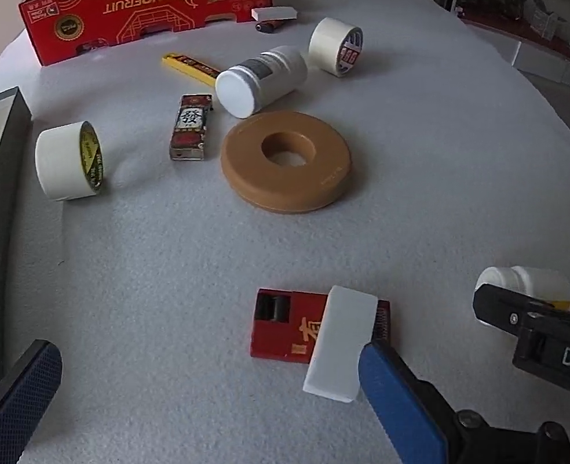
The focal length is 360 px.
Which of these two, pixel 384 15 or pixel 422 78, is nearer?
pixel 422 78

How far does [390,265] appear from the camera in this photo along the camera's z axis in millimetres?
199

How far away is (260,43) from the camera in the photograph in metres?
0.346

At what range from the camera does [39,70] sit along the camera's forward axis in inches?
12.25

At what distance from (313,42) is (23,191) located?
0.269m

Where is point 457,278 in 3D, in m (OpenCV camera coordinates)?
(0.107, 0.027, 0.199)

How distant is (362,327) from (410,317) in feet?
0.141

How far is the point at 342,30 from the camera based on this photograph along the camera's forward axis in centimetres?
27.5

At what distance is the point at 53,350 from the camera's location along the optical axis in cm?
8.8

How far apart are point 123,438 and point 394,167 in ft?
0.773

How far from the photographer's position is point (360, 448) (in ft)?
0.461

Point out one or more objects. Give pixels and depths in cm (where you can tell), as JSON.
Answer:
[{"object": "bottle", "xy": [525, 281]}, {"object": "small red pack", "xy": [190, 126], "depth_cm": 23.6}, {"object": "yellow cutter", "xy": [190, 68], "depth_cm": 29.1}, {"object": "white block", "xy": [340, 344], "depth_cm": 14.9}, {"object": "tan ring", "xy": [285, 159]}, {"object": "red cardboard box", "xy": [149, 8], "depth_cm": 32.2}]

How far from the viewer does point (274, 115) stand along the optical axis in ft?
0.793

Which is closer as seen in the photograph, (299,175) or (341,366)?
(341,366)

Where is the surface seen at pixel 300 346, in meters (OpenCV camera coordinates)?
(0.008, 0.052, 0.157)

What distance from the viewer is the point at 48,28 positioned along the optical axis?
282mm

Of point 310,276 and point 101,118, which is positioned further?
point 101,118

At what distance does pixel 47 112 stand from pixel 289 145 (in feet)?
0.735
